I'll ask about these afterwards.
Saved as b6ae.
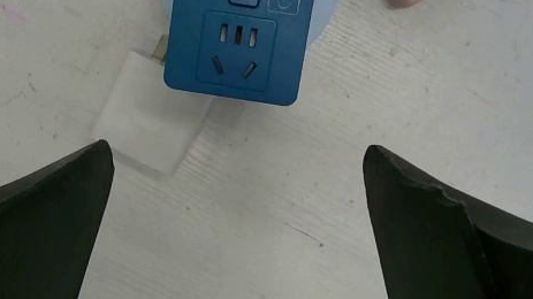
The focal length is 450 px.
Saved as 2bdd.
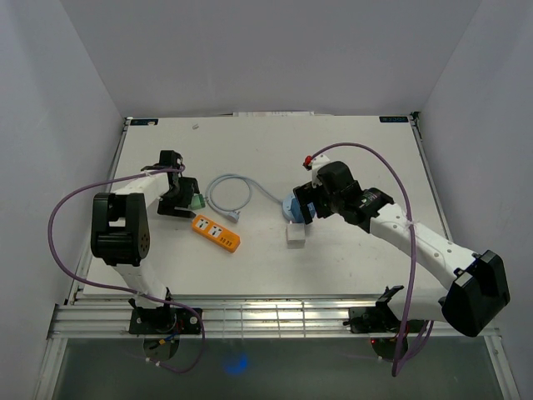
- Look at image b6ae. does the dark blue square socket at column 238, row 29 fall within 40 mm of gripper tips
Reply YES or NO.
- NO.
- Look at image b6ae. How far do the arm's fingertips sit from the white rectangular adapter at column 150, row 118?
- My estimate: 116 mm.
